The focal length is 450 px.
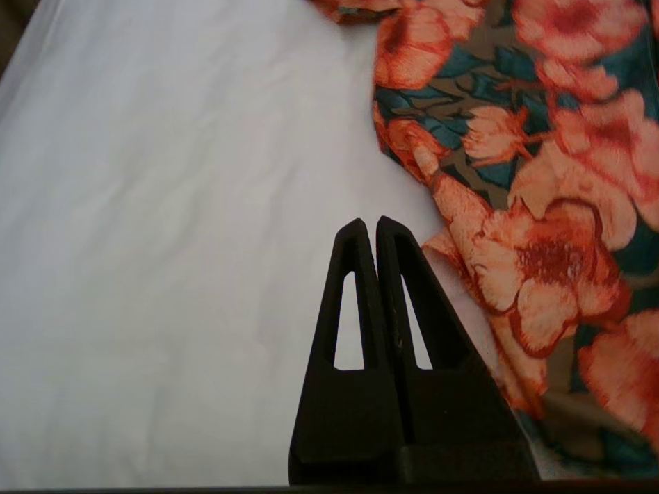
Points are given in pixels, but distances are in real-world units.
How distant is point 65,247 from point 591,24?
18.38 inches

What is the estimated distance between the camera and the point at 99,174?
35.2 centimetres

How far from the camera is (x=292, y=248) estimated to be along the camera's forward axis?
1.019ft

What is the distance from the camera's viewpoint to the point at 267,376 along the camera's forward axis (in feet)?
0.908

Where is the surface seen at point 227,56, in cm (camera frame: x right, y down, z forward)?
(-9.3, -17.4, 41.1)

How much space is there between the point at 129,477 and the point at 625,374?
0.290m

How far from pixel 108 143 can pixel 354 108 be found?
20.4 centimetres

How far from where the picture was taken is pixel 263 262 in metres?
0.307

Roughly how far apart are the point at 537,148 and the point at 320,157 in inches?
6.13

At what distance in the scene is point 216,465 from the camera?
261mm

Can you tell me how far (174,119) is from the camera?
375 mm

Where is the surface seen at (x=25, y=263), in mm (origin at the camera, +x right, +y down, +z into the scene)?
(-217, 12, 318)

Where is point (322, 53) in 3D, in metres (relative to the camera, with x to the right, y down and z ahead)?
(-0.007, -0.175, 0.407)

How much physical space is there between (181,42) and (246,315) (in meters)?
0.285

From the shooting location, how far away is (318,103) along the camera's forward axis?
1.233ft

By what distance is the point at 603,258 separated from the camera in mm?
273

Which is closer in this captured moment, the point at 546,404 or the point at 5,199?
the point at 546,404

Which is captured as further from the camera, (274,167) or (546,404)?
(274,167)

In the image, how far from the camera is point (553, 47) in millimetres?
385

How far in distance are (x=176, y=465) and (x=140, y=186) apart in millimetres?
201
